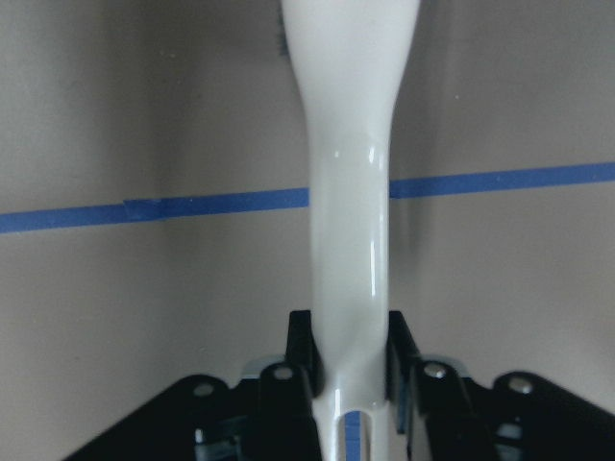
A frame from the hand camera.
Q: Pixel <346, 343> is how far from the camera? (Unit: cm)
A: 13.9 cm
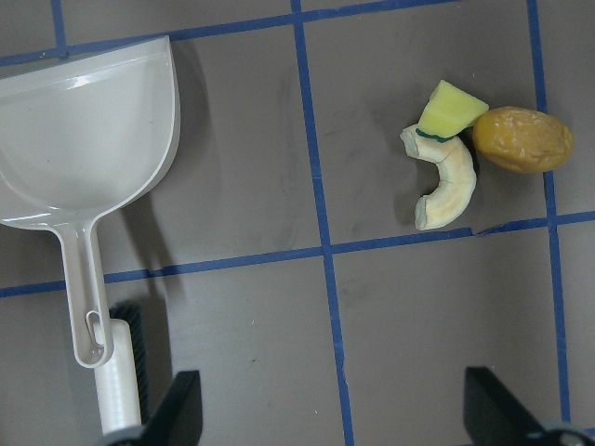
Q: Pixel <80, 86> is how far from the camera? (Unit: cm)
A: 44.6 cm
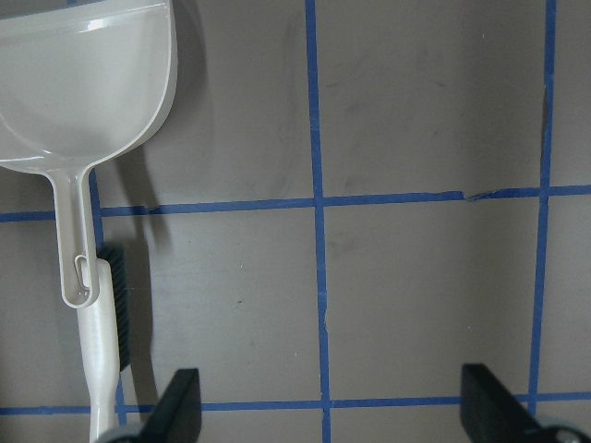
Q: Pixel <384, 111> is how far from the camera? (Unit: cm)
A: 43.7 cm
